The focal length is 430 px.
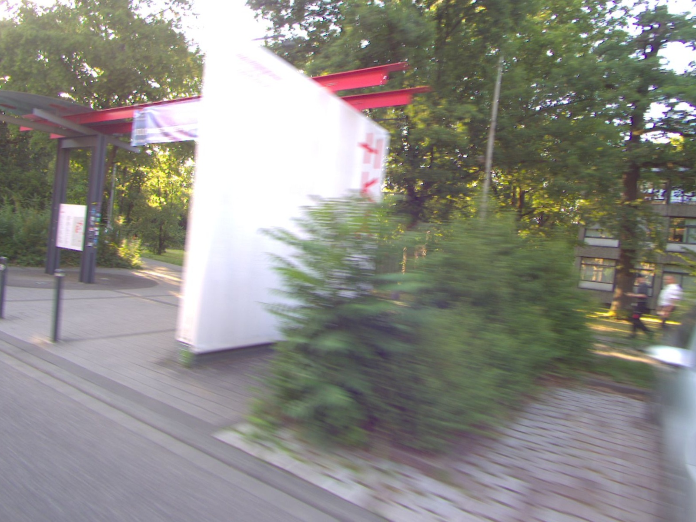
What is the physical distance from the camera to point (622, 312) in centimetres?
1874

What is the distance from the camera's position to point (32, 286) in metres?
10.4

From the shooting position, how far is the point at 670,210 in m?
33.9

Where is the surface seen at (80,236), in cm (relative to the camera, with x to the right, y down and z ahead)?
(-732, -63, 1212)

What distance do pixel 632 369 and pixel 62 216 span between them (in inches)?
564

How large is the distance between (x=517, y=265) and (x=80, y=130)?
11.6 m

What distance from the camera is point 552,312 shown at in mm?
6606

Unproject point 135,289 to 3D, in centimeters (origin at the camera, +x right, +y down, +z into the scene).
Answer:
(-565, 75, 1164)

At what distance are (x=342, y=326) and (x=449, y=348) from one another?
119cm

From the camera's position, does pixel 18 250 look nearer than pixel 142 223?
Yes

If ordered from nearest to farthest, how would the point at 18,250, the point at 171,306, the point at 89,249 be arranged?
the point at 171,306, the point at 89,249, the point at 18,250

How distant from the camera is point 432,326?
389 centimetres

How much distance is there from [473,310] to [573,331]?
227 cm

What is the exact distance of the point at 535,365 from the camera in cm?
540

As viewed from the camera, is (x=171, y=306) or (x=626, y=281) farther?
(x=626, y=281)

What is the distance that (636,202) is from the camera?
19.0m

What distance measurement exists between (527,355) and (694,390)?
299cm

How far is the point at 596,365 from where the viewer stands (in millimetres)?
6575

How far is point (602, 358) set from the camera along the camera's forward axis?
7.37m

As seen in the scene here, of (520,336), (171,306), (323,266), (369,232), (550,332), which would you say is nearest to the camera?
(369,232)

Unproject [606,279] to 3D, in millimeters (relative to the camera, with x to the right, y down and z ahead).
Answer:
(22564, 1594, 36563)

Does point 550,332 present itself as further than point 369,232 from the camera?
Yes

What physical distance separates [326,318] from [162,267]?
755 inches
